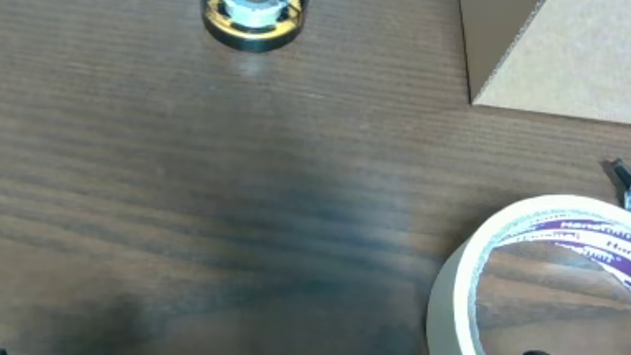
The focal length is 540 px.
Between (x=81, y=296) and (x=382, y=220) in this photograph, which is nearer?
(x=81, y=296)

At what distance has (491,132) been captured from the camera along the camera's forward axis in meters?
0.228

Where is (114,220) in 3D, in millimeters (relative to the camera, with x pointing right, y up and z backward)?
(-71, -15, -184)

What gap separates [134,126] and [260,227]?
64mm

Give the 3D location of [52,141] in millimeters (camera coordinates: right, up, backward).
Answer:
(-100, 14, -194)

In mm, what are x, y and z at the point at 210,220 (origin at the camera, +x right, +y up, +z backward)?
(-38, -15, -190)

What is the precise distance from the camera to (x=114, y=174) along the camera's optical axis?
0.192 metres

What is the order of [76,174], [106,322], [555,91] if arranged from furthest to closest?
[555,91], [76,174], [106,322]

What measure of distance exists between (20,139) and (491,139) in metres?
0.185

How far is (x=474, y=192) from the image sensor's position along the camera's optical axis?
0.700 feet

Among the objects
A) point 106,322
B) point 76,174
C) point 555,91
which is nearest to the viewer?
point 106,322

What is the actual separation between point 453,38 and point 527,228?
3.92 inches

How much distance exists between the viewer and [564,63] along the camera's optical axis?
0.209m

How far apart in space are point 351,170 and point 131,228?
85 mm

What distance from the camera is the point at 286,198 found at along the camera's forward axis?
0.199 m

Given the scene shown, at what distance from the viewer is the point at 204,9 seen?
229mm

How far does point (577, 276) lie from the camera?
202mm

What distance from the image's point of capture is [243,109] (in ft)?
0.704

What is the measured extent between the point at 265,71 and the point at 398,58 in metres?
0.060

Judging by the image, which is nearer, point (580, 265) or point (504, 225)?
point (504, 225)

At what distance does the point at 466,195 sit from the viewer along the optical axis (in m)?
0.212

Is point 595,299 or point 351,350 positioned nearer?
point 351,350

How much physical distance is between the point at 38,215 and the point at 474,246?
0.147 metres
